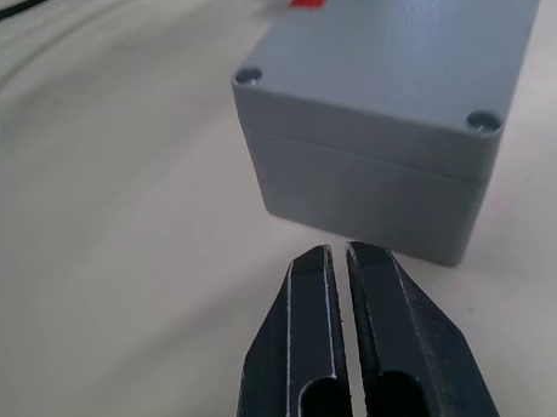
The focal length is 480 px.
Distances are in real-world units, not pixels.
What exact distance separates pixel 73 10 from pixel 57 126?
0.299ft

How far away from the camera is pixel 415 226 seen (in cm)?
13.2

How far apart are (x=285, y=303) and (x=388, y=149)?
52mm

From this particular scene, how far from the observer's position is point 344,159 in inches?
4.87

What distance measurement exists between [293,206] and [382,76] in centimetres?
5.3

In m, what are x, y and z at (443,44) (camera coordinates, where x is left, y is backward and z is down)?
(-0.042, -0.119, -0.042)

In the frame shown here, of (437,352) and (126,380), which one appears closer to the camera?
(437,352)

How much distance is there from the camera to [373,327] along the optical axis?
6.9 centimetres

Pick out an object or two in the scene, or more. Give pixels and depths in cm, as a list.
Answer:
- lid (404, 41): 12.2 cm

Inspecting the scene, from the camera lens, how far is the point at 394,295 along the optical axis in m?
0.076

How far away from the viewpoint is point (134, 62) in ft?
0.760

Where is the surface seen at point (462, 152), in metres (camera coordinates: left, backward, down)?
(-0.042, -0.105, -0.013)

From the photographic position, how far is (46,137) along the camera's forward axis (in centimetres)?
20.4

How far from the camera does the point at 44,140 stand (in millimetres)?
204

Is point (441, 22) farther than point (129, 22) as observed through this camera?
No

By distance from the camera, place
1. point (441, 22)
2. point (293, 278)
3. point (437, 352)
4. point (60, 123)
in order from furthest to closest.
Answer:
1. point (60, 123)
2. point (441, 22)
3. point (293, 278)
4. point (437, 352)

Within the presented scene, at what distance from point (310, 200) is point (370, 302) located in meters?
0.073

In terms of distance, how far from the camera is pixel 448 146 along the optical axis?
0.105m
